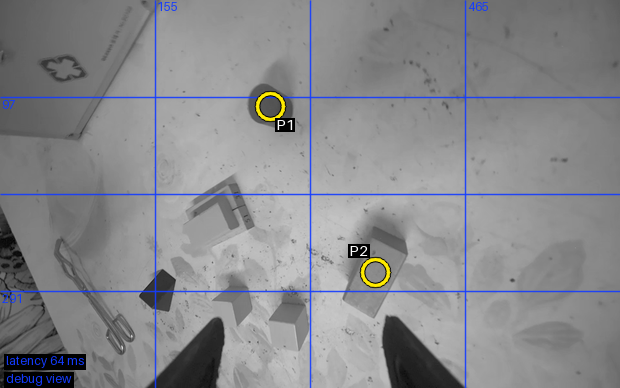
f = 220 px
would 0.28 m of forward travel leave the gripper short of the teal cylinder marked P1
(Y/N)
N

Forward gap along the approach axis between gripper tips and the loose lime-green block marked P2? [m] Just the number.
0.070

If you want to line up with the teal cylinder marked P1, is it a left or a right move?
left

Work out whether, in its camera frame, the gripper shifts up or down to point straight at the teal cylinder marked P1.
up

